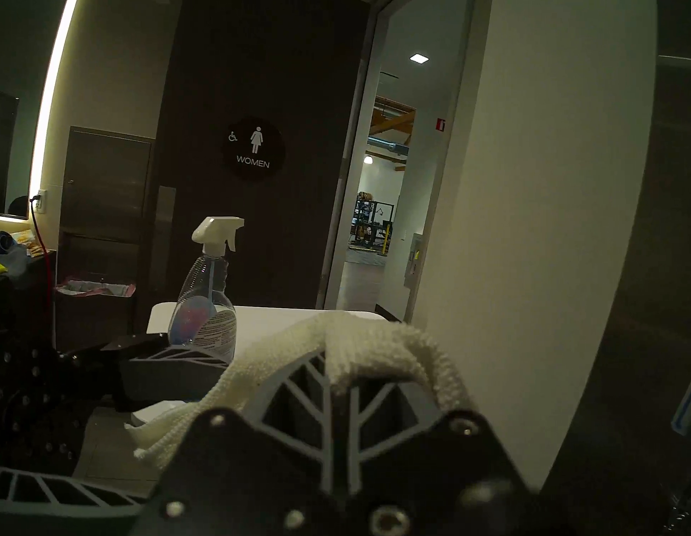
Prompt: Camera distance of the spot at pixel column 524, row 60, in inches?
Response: 16.4 in

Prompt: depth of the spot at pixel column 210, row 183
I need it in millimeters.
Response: 1585 mm

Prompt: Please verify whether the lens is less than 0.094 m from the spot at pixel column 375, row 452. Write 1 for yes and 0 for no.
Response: 1

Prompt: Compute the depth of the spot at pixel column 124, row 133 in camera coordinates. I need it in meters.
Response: 1.515 m

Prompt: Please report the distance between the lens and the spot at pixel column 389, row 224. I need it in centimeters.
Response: 460.2 cm

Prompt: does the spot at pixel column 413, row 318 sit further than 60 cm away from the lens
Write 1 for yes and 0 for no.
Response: 1

